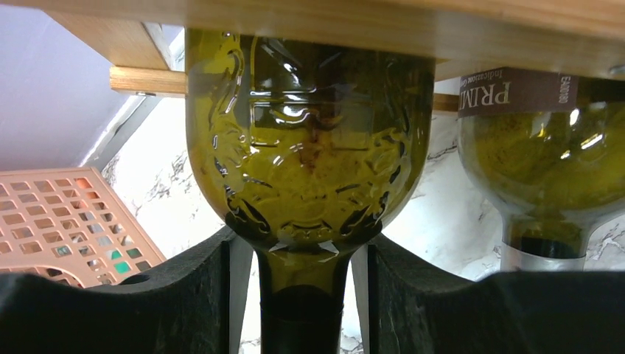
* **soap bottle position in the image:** no soap bottle in this image
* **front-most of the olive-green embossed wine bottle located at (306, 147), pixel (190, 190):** the olive-green embossed wine bottle located at (306, 147)
